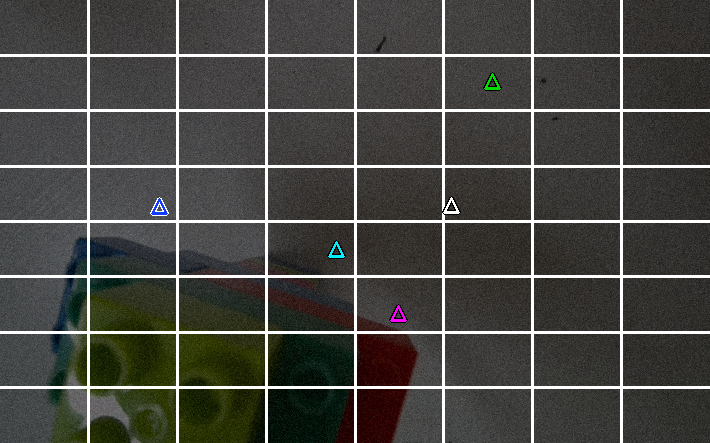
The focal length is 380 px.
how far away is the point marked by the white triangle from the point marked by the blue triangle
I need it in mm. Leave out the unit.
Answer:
148
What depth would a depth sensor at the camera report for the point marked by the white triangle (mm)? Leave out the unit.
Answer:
199
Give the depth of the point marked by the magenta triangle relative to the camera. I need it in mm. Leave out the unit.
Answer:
195
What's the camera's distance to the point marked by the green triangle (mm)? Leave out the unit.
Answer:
203
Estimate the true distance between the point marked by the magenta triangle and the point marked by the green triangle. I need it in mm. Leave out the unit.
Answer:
114
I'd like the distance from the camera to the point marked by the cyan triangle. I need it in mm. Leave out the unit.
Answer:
194
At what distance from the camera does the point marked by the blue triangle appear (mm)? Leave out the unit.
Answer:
188
